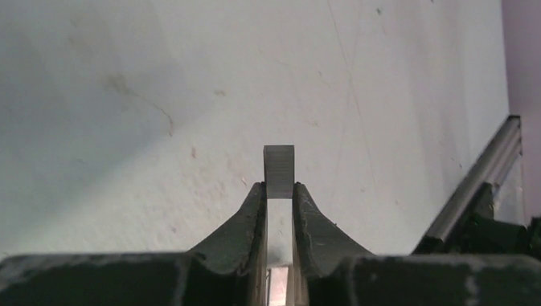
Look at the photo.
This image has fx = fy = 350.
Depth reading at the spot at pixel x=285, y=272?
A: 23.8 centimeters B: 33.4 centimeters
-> A
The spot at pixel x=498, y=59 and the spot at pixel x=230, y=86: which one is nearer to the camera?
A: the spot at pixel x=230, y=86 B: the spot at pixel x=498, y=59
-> A
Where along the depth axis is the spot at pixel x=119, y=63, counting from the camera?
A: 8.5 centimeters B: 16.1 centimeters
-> B
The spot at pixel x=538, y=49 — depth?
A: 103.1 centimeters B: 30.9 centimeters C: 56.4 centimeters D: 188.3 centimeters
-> C
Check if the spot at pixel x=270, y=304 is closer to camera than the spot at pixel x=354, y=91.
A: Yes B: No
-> A
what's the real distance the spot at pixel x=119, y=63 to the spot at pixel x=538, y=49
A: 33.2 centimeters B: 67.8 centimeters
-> B
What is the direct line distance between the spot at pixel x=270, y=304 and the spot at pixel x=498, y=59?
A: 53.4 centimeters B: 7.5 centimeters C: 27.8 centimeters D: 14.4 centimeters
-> A
